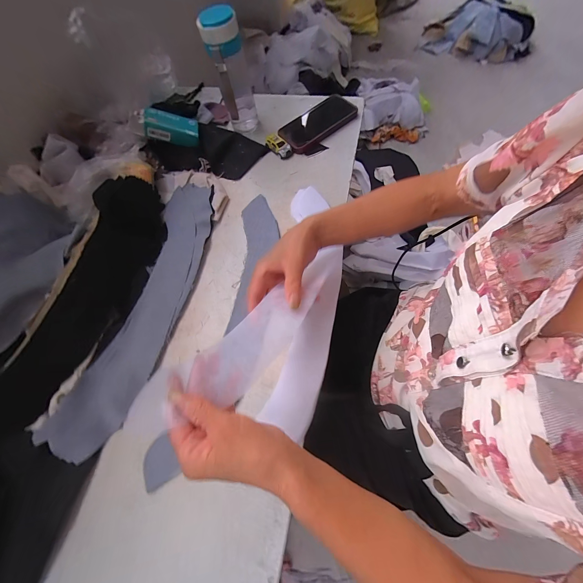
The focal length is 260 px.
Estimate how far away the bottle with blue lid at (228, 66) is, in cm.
49.5
